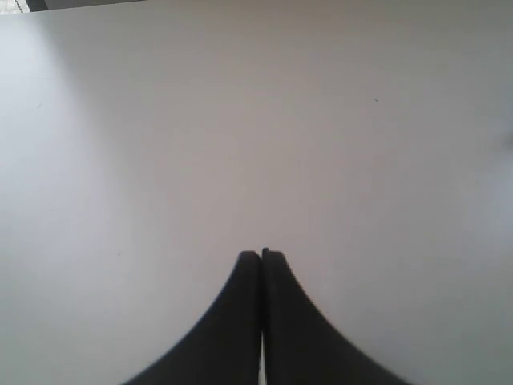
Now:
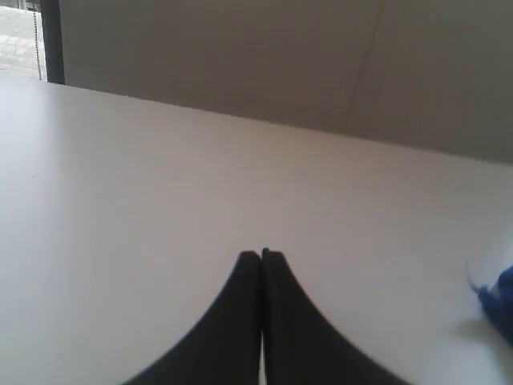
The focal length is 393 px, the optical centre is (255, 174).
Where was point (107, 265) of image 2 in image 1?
[132, 167]
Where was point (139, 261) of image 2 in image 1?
[161, 156]
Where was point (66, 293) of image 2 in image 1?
[99, 200]
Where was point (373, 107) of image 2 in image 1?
out of view
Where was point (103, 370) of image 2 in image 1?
[152, 257]
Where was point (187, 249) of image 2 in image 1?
[207, 133]
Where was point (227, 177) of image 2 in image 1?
[233, 53]
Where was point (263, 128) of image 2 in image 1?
out of view
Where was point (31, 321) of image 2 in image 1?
[73, 231]
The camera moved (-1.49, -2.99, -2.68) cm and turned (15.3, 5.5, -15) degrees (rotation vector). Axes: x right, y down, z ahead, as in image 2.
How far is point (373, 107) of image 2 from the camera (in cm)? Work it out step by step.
Same point in image 1: out of view, so can't triangulate
Depth ≈ 77.7 cm
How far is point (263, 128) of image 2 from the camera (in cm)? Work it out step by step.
Same point in image 1: out of view, so can't triangulate
Depth ≈ 76.2 cm
